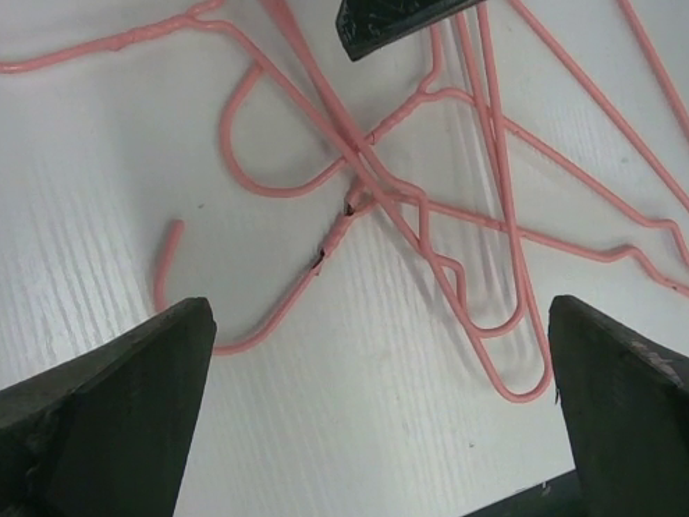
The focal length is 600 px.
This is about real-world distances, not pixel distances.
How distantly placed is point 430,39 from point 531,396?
183 millimetres

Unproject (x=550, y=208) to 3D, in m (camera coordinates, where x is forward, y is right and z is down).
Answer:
(0.297, 0.104, -0.025)

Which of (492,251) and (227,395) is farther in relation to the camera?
(492,251)

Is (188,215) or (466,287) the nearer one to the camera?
(188,215)

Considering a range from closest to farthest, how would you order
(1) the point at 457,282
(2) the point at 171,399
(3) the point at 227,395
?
1. (2) the point at 171,399
2. (3) the point at 227,395
3. (1) the point at 457,282

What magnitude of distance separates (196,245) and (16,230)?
0.222ft

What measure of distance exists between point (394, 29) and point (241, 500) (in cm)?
20.6

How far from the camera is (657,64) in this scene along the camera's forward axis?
0.31 m

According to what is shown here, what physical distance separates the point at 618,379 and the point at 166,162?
0.20m

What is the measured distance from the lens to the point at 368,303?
0.28 meters

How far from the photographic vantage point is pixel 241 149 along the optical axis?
10.22 inches

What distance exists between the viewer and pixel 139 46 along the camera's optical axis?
247 millimetres

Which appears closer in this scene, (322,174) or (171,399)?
(171,399)

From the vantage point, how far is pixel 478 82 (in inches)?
11.18

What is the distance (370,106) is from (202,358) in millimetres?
164

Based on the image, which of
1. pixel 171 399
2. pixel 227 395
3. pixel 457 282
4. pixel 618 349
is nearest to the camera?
pixel 618 349

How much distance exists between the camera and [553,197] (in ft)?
0.98

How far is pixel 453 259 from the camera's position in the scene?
28.6 centimetres

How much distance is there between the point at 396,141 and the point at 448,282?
7.1 centimetres

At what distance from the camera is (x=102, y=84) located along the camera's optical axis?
0.804 feet

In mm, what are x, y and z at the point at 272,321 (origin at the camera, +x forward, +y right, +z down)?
(266, -31, 27)

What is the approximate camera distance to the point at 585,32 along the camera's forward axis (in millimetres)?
297

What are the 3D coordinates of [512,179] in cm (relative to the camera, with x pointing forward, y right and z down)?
(29.2, 8.4, -3.9)
